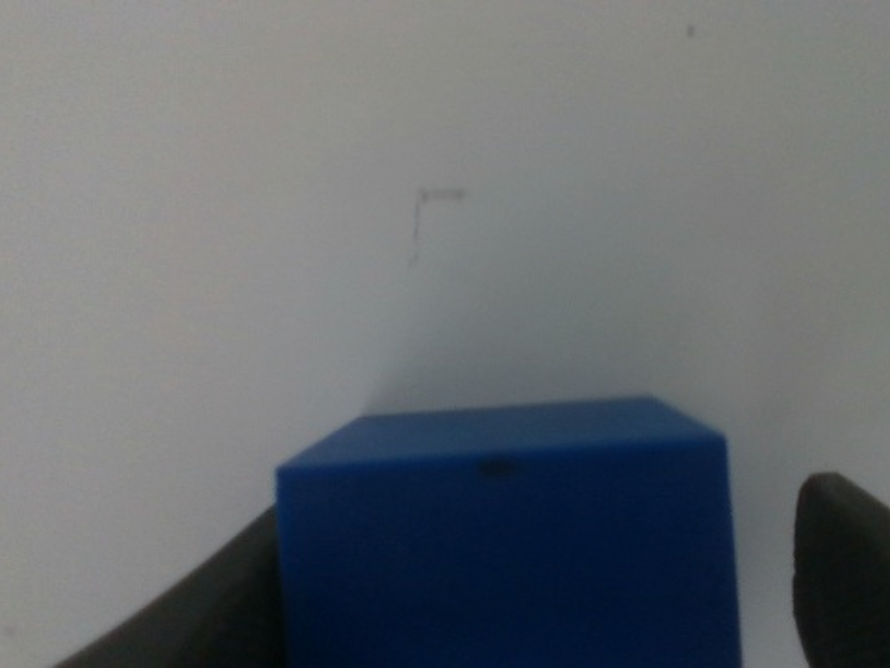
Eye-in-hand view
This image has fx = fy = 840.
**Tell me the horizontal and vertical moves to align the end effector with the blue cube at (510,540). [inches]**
0.3 inches left, 0.6 inches up

